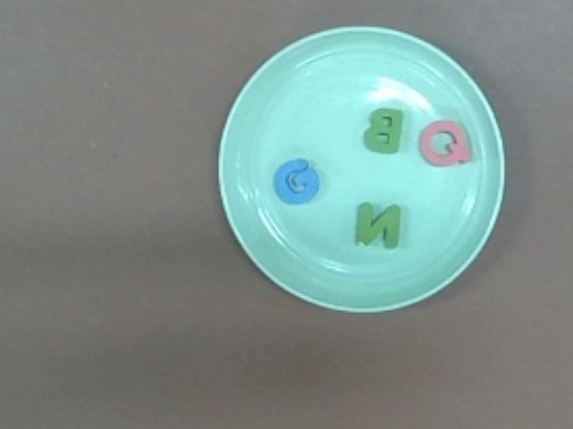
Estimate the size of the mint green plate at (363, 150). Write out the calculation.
Physical size ≈ 19.7 cm
Edges: (219, 169), (503, 169)
Size in pixels = 503 - 219 = 284 px
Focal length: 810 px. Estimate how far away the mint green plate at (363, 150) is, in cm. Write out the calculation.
Depth = focal length · physical size / size in pixels = 810 · 19.7 / 284 = 56.2 cm
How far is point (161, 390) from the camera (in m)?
0.615
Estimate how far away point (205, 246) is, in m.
0.595
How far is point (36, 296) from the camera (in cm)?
60.5
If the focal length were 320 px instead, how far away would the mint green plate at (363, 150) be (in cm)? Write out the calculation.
Depth = focal length · physical size / size in pixels = 320 · 19.7 / 284 = 22.2 cm
